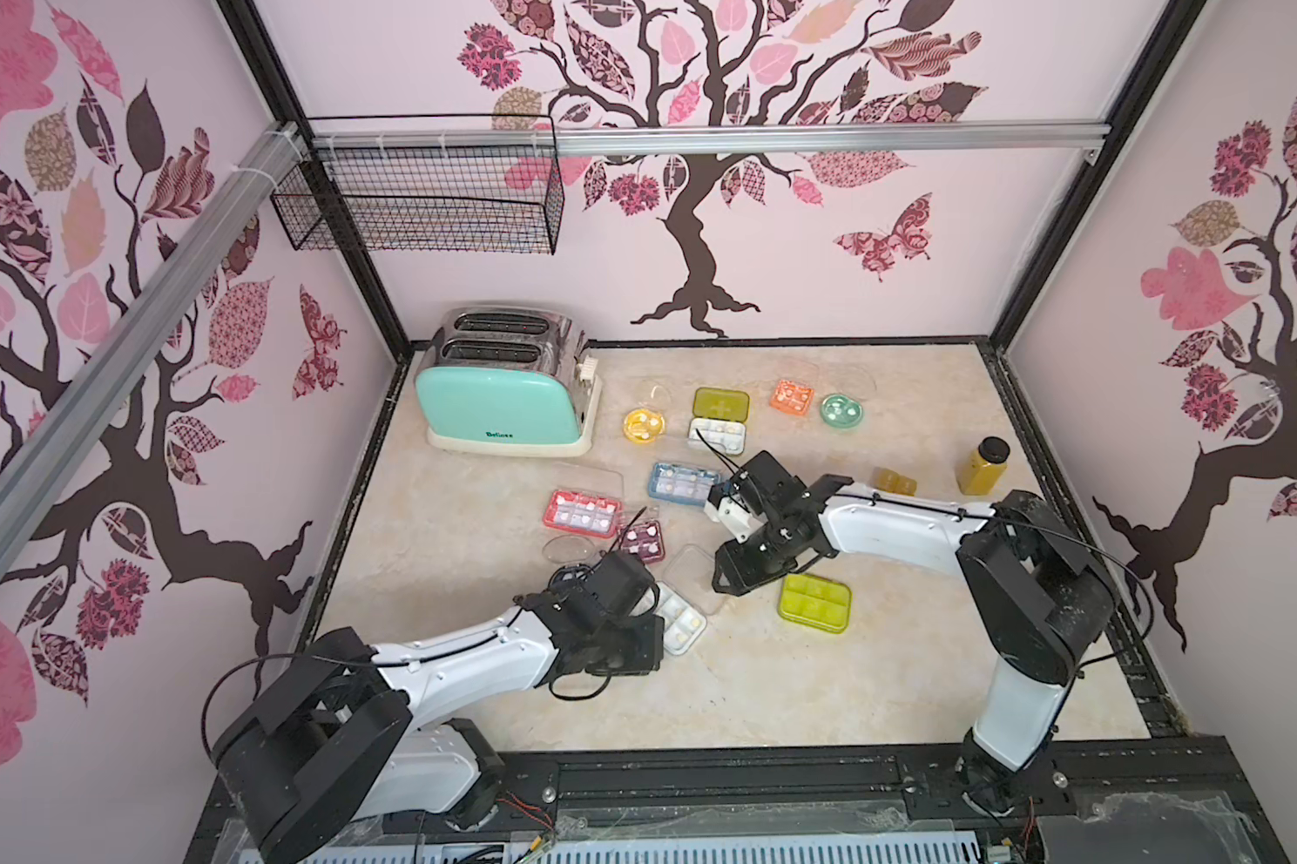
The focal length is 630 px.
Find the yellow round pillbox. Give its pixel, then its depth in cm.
(644, 427), 109.3 cm
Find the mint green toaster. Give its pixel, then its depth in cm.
(501, 380), 97.9 cm
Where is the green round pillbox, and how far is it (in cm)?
(839, 410), 112.6 cm
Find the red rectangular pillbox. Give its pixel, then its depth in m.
(570, 511), 0.989 m
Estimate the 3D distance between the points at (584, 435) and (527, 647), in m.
0.509
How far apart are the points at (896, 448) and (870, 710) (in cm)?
43.9
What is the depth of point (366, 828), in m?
0.725
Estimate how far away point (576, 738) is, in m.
0.795
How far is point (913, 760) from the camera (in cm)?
76.8
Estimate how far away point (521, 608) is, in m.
0.614
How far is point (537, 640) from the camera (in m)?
0.587
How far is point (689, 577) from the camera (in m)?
0.937
